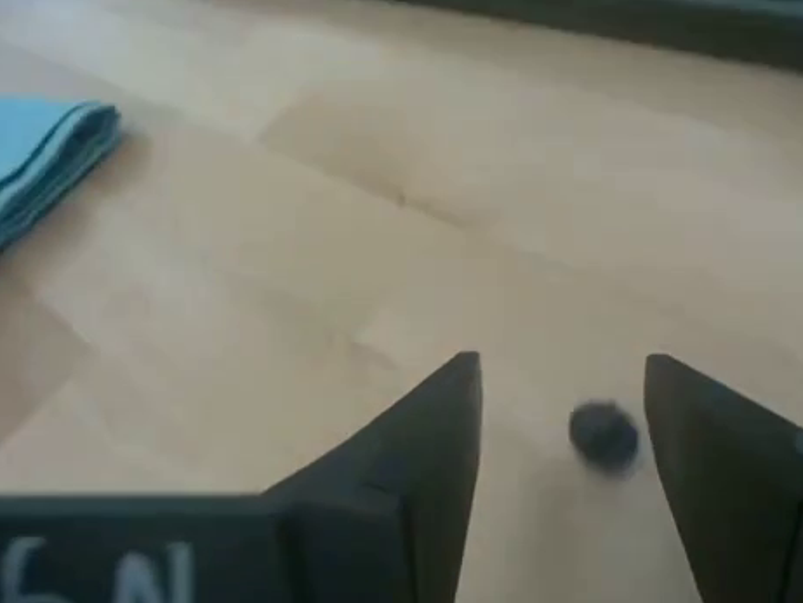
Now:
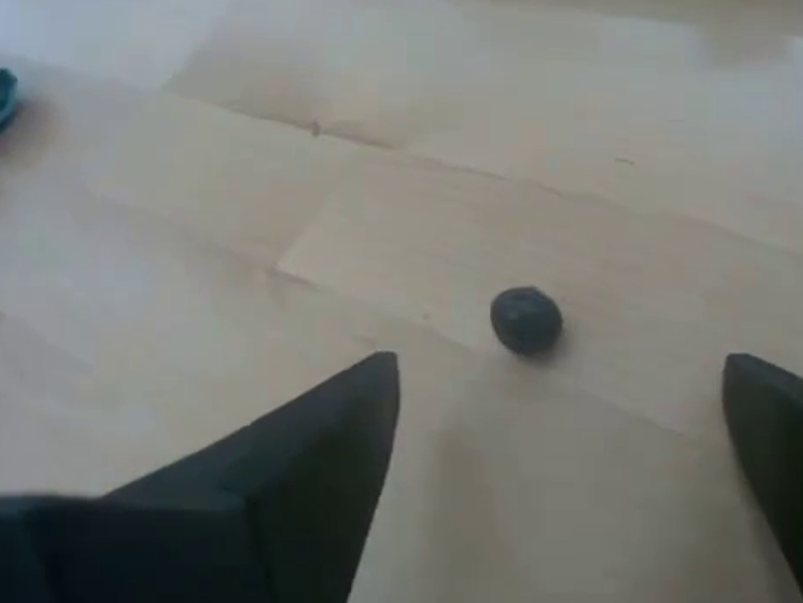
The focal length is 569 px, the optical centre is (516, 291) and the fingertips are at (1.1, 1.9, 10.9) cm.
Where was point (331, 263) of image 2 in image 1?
[410, 342]
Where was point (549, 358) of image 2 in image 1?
[619, 470]
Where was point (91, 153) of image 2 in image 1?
[182, 196]
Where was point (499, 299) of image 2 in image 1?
[580, 411]
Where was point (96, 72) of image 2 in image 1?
[192, 114]
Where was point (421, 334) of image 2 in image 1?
[495, 426]
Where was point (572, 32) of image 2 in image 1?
[646, 130]
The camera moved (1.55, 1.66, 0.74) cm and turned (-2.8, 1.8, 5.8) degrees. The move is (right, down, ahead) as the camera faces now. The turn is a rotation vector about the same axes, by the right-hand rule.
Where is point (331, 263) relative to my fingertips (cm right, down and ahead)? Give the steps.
In image 1: (410, 342)
Lens distortion: small
Without the rotation = (410, 342) rotated by (2.8, -1.8, -5.8) degrees = (396, 326)
Shift in x = 396 - 331 = 65 px
Pixels from centre = 396 - 516 = -120 px
Depth = (focal length * move right - pixels from centre * move ahead) / shift = (569 * 1.55 - (-120) * 0.74) / 65 = (881.95 - (-88.8)) / 65 = 970.75 / 65 = 14.9 cm
Right of the camera = (x - centre x) * depth / focal length = (331 - 516) * 14.9 / 569 = -4.8 cm
Down from the camera = (y - centre y) * depth / focal length = (263 - 291) * 14.9 / 569 = -0.7 cm
From the fingertips = (right, down, depth) - fingertips = (-4.8, -0.7, 14.9) - (1.1, 1.9, 10.9) = (-5.9, -2.6, 4.0) cm
Between the fingers? no
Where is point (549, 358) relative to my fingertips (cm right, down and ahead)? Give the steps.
In image 1: (619, 470)
Lens distortion: small
Without the rotation = (619, 470) rotated by (2.8, -1.8, -5.8) degrees = (615, 429)
Shift in y = 429 - 358 = 71 px
Pixels from centre = 429 - 291 = 138 px
Depth = (focal length * move down - pixels from centre * move ahead) / shift = (569 * 1.66 - 138 * 0.74) / 71 = (944.54 - 102.12) / 71 = 842.42 / 71 = 11.9 cm
Right of the camera = (x - centre x) * depth / focal length = (549 - 516) * 11.9 / 569 = 0.7 cm
Down from the camera = (y - centre y) * depth / focal length = (358 - 291) * 11.9 / 569 = 1.4 cm
From the fingertips = (right, down, depth) - fingertips = (0.7, 1.4, 11.9) - (1.1, 1.9, 10.9) = (-0.4, -0.5, 1.0) cm
Between the fingers? maybe
